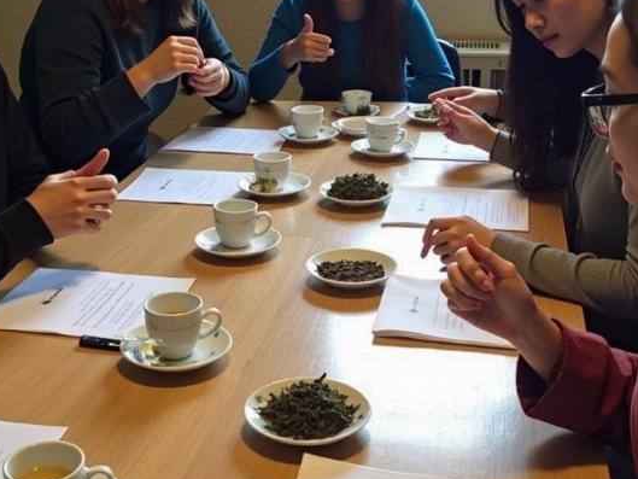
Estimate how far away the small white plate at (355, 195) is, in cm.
184.6
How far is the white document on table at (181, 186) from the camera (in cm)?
196.4
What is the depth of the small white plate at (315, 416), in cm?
110.5
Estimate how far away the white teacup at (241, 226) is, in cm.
160.1
